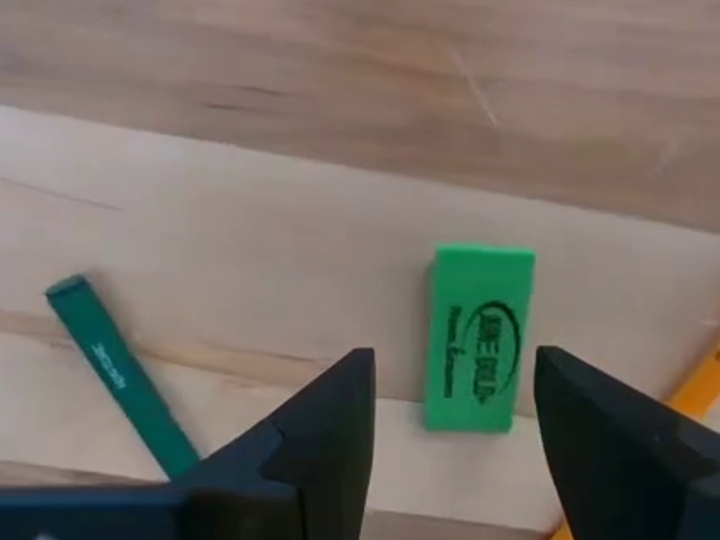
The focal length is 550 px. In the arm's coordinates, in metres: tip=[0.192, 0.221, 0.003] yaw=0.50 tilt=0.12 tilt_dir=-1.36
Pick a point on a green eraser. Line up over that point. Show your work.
Green eraser: pixel (477, 338)
Spot straight below the gripper: (462, 346)
Gap right in the picture ≈ 0.003 m
Gap up in the picture ≈ 0.002 m
Picture right, in the arm's axes = (cos(yaw), sin(yaw)) = (cos(0.50), sin(0.50)) = (0.878, 0.479)
Picture up, in the arm's axes = (-sin(yaw), cos(yaw)) = (-0.479, 0.878)
Move = gap right × picture right + gap up × picture up = 0.003 × (0.878, 0.479) + 0.002 × (-0.479, 0.878) = (0.002, 0.003) m
Target = tip + move = (0.192, 0.221) + (0.002, 0.003) = (0.194, 0.224) m
Distance to move = √(0.002² + 0.003²) = 0.004 m
Lined up already (within 0.02 m)? 0.004 < 0.02, so yes
